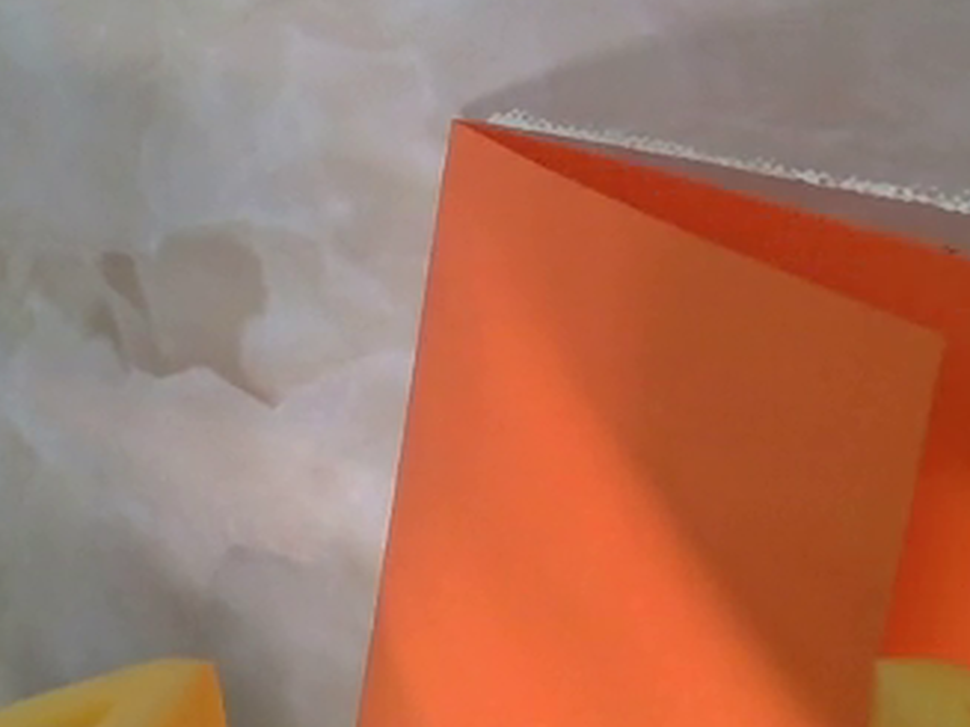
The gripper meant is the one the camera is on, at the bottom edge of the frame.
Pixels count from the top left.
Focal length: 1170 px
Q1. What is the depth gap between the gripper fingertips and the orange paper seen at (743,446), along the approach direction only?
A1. 1.9 in

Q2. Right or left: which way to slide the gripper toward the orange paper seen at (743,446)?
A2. right

